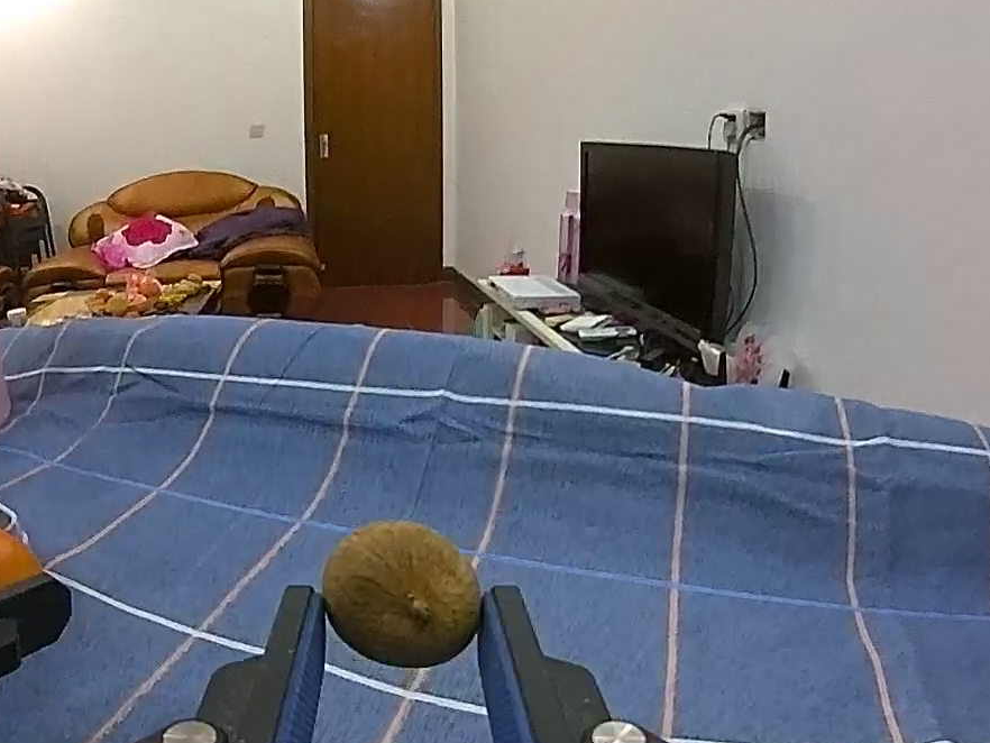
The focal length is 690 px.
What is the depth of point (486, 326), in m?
2.49
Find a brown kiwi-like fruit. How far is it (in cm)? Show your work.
Pixel: (402, 595)
Edges: (322, 594), (479, 594)
Apparent size = 479 − 322 = 157 px
Actual size ≈ 2.7 cm
Depth = focal length × actual size ÷ apparent size = 690 × 2.7 ÷ 157 = 11.9 cm
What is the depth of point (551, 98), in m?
2.56
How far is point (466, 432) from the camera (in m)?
0.35
